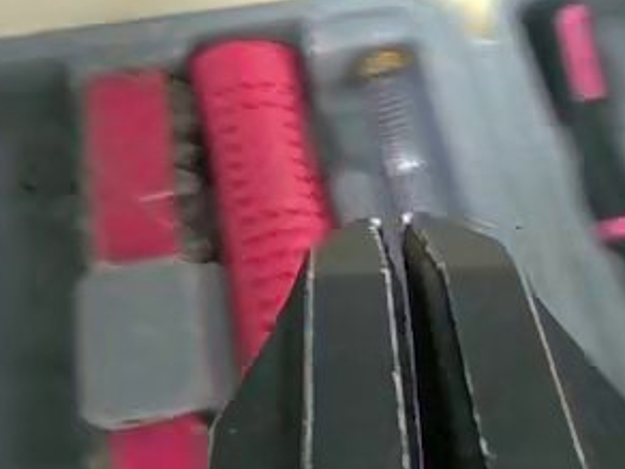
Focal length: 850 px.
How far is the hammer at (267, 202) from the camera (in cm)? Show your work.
True size: about 2.1 cm
Opposite edges: (217, 211), (322, 193)
Apparent size = sqrt((322 - 217)^2 + (211 - 193)^2) = 107 px
Distance = focal length * true size / apparent size = 850 * 2.1 / 107 = 16.7 cm
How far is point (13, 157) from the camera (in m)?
0.184
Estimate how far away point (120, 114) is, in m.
0.181
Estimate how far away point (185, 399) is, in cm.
14.9
